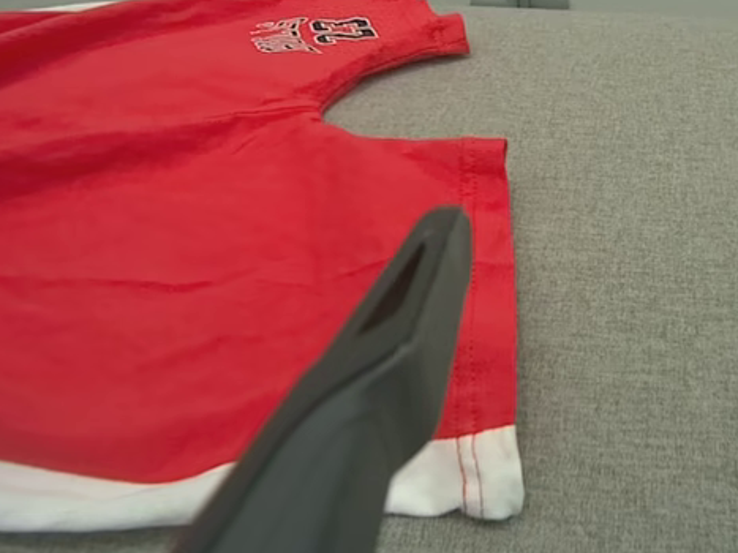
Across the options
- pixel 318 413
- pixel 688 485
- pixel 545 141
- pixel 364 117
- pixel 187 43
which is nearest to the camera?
pixel 318 413

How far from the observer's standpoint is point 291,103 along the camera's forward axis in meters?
0.34

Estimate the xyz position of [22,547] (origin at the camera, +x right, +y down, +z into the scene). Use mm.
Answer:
(-85, 68, 239)

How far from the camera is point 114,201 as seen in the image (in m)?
0.32

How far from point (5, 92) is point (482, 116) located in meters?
0.21

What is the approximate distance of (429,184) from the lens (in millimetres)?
284

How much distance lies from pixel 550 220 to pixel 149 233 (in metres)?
0.14

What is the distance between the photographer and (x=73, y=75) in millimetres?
386

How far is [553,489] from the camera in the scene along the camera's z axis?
0.693 feet

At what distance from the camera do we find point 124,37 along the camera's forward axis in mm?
431

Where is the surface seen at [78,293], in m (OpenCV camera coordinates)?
(-0.091, 0.004, 0.290)

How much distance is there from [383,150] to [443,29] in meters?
0.12

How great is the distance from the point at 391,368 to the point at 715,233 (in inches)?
8.51

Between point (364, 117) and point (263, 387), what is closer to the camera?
point (263, 387)

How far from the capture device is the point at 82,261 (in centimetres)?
30.2

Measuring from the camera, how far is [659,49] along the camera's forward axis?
1.228ft

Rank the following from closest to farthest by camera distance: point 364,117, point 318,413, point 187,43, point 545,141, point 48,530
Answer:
point 318,413, point 48,530, point 545,141, point 364,117, point 187,43

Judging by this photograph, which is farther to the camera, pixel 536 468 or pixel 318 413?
pixel 536 468

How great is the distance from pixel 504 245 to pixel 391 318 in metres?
0.17

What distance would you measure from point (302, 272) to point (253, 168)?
0.07 metres

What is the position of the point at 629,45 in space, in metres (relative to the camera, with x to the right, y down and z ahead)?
(0.134, -0.121, 0.385)

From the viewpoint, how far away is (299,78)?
1.182ft
